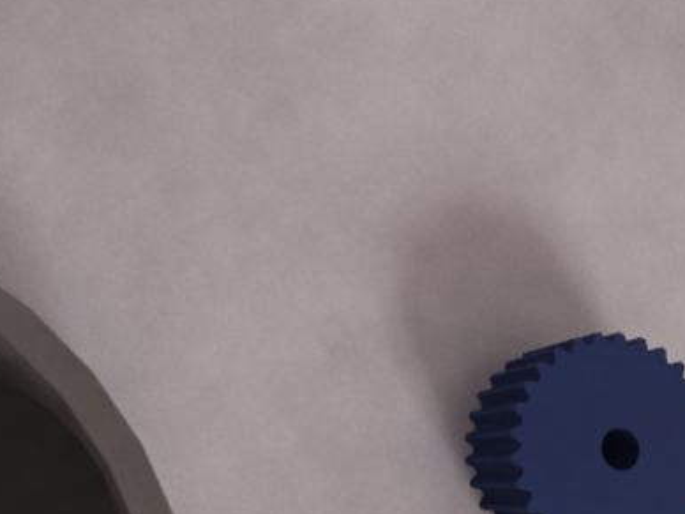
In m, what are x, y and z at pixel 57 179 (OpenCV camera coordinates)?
(-0.052, -0.014, 0.171)

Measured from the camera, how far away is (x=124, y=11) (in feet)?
0.596

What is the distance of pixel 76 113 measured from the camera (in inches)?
6.88

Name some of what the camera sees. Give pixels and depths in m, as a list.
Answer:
- gear (565,468): 0.160 m

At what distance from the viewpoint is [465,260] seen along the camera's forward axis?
0.188 m

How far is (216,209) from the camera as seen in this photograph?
0.581ft

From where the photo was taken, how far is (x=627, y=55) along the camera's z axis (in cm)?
20.9

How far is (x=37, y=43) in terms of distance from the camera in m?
0.176

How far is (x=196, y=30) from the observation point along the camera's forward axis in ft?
0.605

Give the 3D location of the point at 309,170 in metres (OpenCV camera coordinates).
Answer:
(-0.007, -0.017, 0.184)

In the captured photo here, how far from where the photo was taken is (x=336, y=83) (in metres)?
0.189
